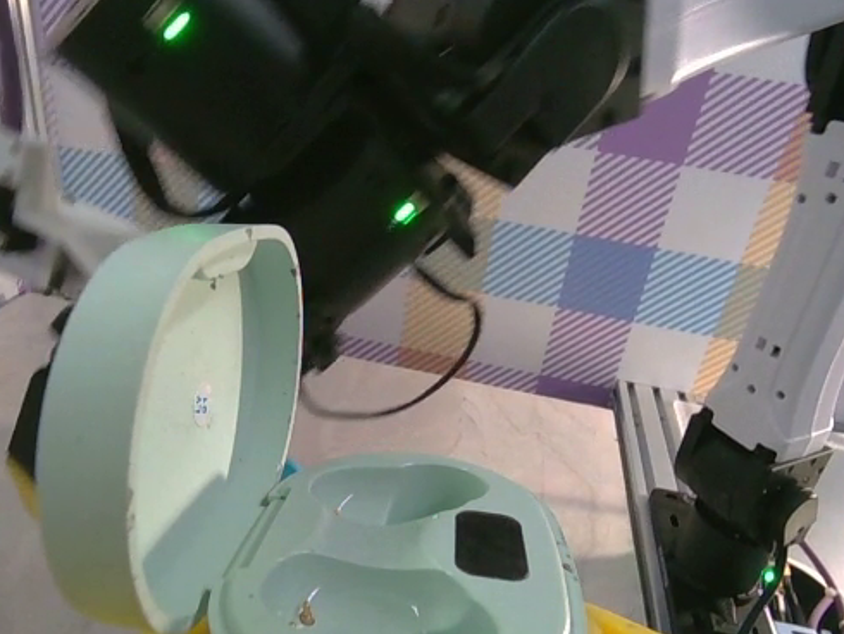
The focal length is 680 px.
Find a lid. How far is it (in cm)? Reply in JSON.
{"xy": [176, 364], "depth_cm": 7.9}
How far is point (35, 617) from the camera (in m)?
0.43
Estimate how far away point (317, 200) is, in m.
0.21
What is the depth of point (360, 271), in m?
0.22
